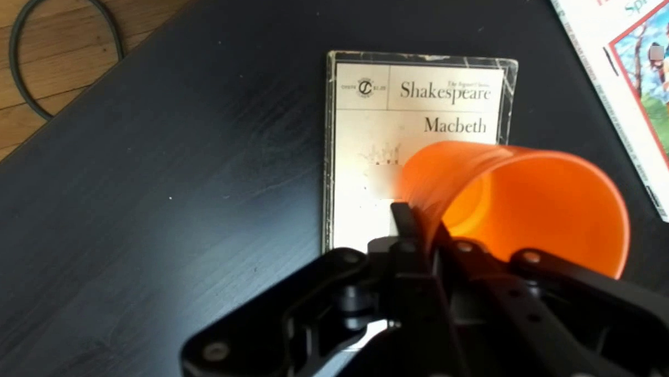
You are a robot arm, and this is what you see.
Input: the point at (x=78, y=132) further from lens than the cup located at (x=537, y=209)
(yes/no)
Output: Yes
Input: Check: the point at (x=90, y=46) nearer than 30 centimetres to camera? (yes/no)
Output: No
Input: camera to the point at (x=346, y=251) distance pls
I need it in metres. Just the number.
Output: 0.122
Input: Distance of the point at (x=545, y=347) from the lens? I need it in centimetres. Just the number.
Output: 7.6
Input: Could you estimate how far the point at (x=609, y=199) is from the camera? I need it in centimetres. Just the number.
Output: 15.1
